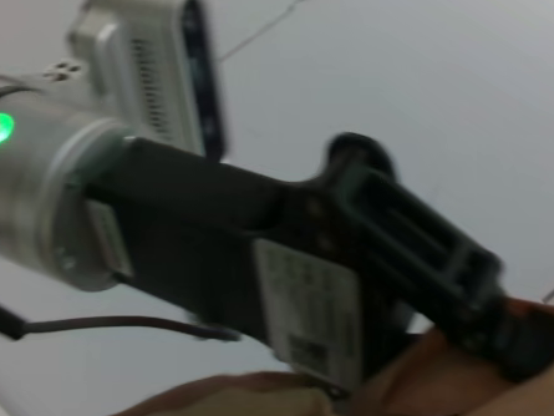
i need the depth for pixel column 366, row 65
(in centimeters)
Approximately 74.5 cm.
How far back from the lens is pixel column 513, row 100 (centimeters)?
Close to 75.8 cm.
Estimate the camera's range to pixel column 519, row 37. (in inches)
Roughly 29.6 in from the viewpoint.
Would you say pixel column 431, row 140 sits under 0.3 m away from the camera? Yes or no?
No.
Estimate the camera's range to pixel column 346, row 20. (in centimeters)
Close to 73.8 cm.
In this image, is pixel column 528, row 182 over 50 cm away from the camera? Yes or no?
Yes.
